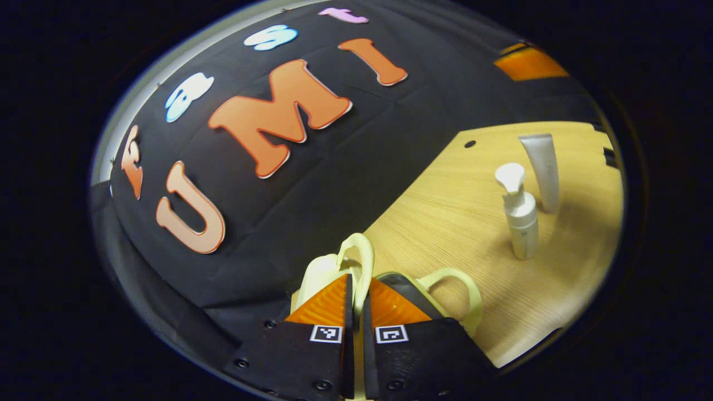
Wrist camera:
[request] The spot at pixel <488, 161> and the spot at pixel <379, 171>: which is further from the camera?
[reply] spot at pixel <379, 171>
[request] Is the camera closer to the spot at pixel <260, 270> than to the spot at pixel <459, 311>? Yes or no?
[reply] no
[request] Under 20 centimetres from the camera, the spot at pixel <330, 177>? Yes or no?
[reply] no
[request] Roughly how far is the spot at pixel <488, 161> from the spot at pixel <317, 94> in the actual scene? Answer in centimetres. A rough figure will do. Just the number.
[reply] 60
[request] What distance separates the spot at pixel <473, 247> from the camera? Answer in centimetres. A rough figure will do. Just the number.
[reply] 30
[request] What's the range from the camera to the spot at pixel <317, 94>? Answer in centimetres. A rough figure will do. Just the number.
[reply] 47
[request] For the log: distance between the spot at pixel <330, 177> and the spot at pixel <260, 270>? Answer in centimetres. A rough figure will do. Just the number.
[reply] 50
